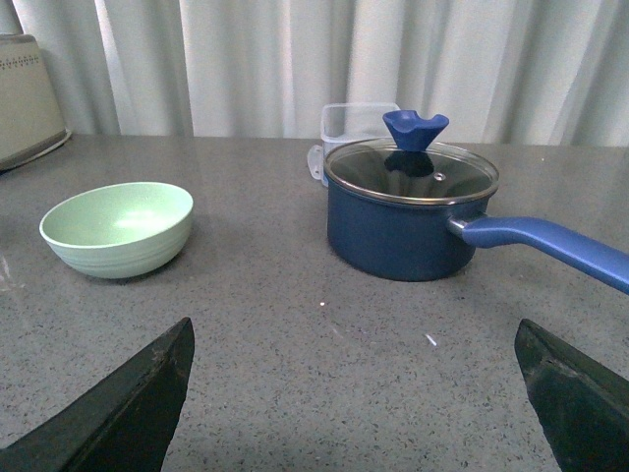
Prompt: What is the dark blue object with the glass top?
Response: It is a cooking pot with a lid.

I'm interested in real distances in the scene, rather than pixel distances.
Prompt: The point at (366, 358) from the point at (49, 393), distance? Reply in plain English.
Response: Somewhere around 22.3 centimeters.

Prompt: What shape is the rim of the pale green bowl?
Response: The rim of the bowl is round.

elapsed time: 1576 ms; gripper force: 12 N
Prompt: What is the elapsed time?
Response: 1576 ms

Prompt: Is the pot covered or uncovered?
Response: The pot is covered with its lid.

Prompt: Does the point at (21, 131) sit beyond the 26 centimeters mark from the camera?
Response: Yes

